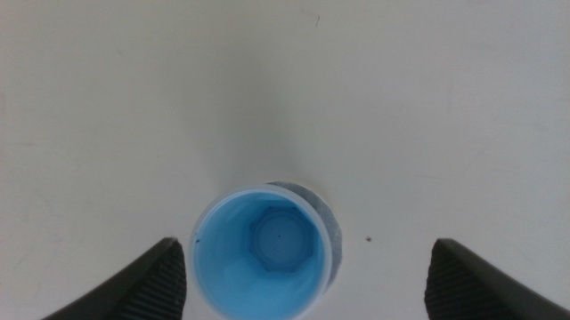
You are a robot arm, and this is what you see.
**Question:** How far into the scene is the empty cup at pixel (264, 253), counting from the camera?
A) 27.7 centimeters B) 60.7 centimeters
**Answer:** A

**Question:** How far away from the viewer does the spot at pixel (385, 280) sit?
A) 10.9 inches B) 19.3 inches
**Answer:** A

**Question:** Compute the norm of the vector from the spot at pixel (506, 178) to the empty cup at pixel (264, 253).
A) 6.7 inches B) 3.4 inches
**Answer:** A

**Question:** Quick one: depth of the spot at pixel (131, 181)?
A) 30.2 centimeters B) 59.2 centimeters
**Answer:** A

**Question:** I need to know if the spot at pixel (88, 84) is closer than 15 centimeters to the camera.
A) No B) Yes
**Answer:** A

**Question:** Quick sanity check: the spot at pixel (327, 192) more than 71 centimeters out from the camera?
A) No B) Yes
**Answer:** A

